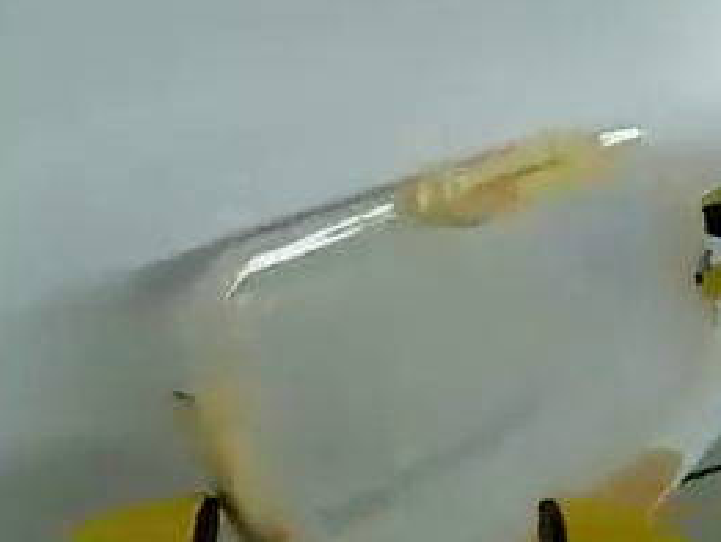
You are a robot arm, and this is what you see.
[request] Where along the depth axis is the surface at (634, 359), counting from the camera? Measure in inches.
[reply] 10.9 inches.
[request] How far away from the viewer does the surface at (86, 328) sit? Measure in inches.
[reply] 6.5 inches.
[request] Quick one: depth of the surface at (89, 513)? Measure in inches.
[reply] 6.4 inches.
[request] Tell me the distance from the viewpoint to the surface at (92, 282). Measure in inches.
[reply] 6.5 inches.
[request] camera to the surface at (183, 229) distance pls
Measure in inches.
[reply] 7.0 inches.
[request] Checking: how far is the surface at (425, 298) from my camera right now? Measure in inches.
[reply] 8.6 inches.
